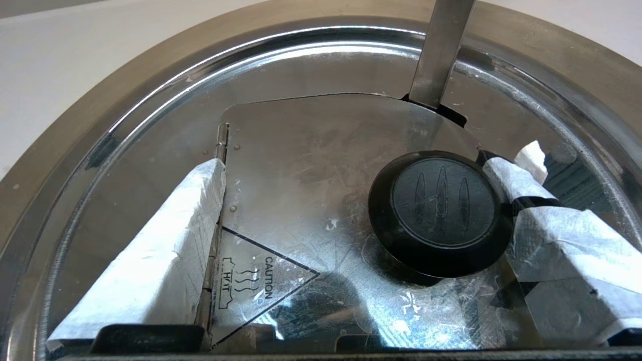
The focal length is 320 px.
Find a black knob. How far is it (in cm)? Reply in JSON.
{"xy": [440, 217], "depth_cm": 9.4}
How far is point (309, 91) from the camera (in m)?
0.153
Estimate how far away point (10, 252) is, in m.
0.122
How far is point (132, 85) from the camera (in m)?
0.161
